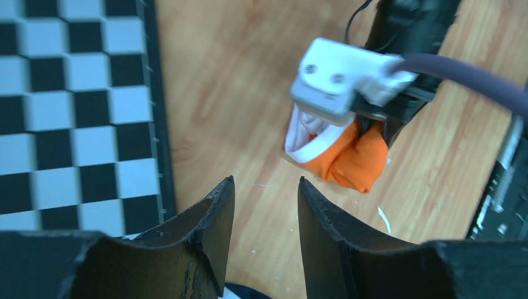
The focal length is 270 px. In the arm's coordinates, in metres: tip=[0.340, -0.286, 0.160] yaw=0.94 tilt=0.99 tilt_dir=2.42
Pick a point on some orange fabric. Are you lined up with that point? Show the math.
Orange fabric: at (348, 164)
Where the gripper would land if it went straight down: (246, 180)
Error right in the image ≈ 0.106 m
Error up in the image ≈ 0.018 m
Image right, in the arm's axes = (cos(yaw), sin(yaw)) = (cos(0.94), sin(0.94)) = (0.590, 0.808)
Image up, in the arm's axes = (-sin(yaw), cos(yaw)) = (-0.808, 0.590)
Move = error right × image right + error up × image up = 0.106 × (0.590, 0.808) + 0.018 × (-0.808, 0.590) = (0.048, 0.096) m
Target = tip + move = (0.340, -0.286) + (0.048, 0.096) = (0.388, -0.190) m
Distance to move = √(0.048² + 0.096²) = 0.107 m
Lined up (within 0.02 m)? 0.107 ≥ 0.02, so no
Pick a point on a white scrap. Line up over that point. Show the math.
White scrap: at (381, 214)
Where the gripper would land if it went straight down: (246, 180)
Error right in the image ≈ 0.164 m
Error up in the image ≈ -0.040 m
Image right, in the arm's axes = (cos(yaw), sin(yaw)) = (cos(0.94), sin(0.94)) = (0.590, 0.808)
Image up, in the arm's axes = (-sin(yaw), cos(yaw)) = (-0.808, 0.590)
Move = error right × image right + error up × image up = 0.164 × (0.590, 0.808) + (-0.040) × (-0.808, 0.590) = (0.129, 0.109) m
Target = tip + move = (0.340, -0.286) + (0.129, 0.109) = (0.469, -0.177) m
Distance to move = √(0.129² + 0.109²) = 0.169 m
Already lined up (within 0.02 m)? 0.169 ≥ 0.02, so no
